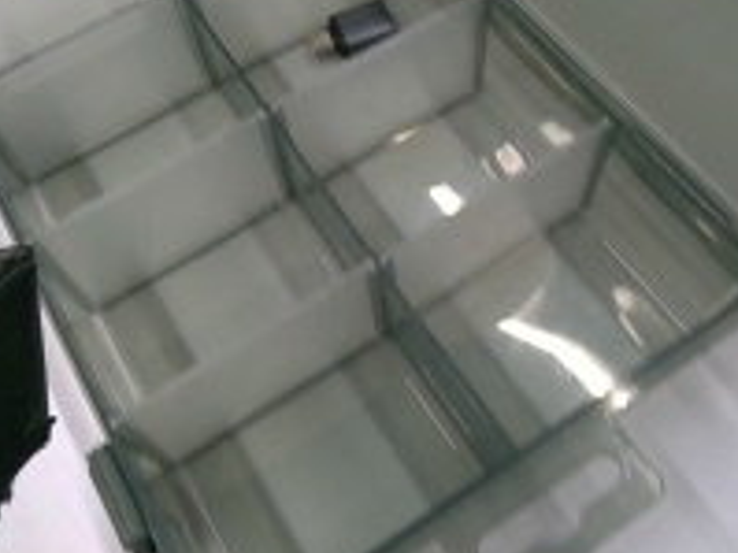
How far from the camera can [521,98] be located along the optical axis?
0.23m

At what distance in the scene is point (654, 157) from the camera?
0.595 ft

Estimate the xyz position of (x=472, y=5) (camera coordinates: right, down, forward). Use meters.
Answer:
(0.026, -0.069, 0.200)

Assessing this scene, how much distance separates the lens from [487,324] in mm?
207

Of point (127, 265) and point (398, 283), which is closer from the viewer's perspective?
point (398, 283)

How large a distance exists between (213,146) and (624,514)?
0.12 metres

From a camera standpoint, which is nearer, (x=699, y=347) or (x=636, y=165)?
(x=699, y=347)

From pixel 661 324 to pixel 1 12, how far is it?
205mm

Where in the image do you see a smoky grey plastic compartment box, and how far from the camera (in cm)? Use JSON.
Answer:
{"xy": [313, 250], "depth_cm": 21.8}

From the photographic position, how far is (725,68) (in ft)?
0.76

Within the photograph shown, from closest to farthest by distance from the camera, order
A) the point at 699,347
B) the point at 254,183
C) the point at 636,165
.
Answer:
the point at 699,347, the point at 636,165, the point at 254,183

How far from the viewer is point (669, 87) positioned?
0.757 ft

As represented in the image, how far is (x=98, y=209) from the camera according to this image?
0.18m

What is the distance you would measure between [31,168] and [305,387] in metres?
0.10

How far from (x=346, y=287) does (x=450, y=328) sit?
0.147 ft

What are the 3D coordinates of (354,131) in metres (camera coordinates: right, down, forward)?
(-0.004, -0.039, 0.217)

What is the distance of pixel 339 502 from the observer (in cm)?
19.2

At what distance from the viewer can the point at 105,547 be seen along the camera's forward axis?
0.630ft
